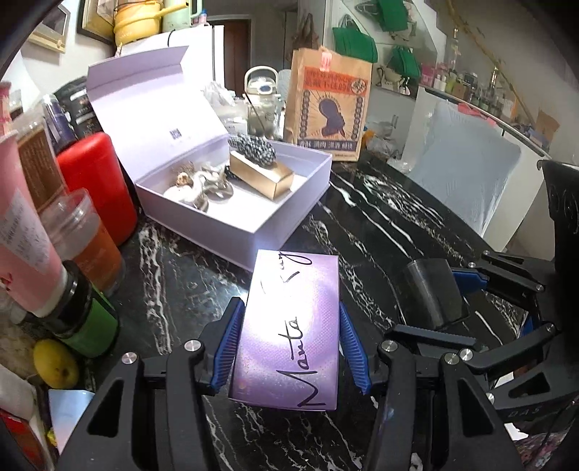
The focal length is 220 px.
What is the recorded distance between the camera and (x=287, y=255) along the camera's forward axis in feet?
0.436

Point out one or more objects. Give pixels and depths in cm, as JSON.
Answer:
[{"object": "black-and-white checked fabric scrunchie", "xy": [253, 148], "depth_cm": 30.3}, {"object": "gold rectangular box", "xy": [262, 177], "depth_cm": 31.2}, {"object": "black white-veined marble tabletop", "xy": [391, 224], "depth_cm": 30.8}]

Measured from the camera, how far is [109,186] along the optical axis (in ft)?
0.677

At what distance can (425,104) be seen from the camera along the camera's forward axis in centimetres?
122.4

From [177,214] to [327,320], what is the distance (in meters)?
0.217

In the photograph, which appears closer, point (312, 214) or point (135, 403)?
point (135, 403)

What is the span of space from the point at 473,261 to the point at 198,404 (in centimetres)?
38.4

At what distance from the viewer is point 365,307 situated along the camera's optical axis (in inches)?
8.33

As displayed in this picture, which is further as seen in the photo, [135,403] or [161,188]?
[161,188]

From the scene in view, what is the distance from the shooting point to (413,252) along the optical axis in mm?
269

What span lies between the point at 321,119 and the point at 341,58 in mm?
136

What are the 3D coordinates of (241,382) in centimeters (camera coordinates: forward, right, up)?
(8.6, -2.2, -6.3)

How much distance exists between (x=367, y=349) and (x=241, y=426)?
132 millimetres

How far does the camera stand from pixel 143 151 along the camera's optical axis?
0.886 feet

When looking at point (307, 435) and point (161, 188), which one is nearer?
point (307, 435)

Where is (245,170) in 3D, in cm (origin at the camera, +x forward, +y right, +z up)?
(32.6, -6.6, 11.5)

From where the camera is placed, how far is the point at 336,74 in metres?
0.316

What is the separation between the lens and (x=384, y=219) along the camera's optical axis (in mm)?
316
